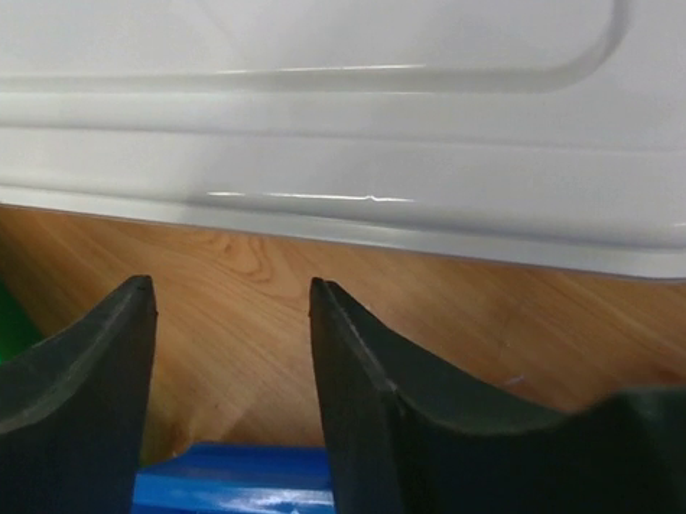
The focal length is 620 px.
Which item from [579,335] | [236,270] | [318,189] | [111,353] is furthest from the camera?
[236,270]

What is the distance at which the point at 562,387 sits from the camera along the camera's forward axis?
0.839ft

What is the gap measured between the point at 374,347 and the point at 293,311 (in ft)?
0.620

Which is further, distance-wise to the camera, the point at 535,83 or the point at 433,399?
the point at 535,83

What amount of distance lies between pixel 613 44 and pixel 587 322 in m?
0.163

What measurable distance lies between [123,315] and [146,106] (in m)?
0.052

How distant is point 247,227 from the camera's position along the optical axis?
0.125 metres

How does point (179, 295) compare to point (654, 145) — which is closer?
point (654, 145)

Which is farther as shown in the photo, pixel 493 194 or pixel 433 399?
pixel 493 194

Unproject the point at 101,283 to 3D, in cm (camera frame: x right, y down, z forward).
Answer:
(-13.0, 1.5, 32.0)

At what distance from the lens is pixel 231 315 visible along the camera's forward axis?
0.297 m

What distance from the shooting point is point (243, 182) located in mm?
122

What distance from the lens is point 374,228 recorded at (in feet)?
0.385

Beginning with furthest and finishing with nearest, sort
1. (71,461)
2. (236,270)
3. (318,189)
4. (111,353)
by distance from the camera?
1. (236,270)
2. (318,189)
3. (111,353)
4. (71,461)

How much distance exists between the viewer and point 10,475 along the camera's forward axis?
2.16 inches

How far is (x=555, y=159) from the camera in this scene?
0.110 meters

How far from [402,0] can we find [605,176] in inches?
1.85

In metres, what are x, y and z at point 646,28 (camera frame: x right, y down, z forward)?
(0.049, -0.038, 0.109)

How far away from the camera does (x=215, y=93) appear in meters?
0.129

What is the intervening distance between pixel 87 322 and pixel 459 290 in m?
0.188

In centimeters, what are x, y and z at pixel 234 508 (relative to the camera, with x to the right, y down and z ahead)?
(-3.5, 8.0, 19.9)

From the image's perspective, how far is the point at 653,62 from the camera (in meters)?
0.109

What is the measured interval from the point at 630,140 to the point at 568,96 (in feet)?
0.040
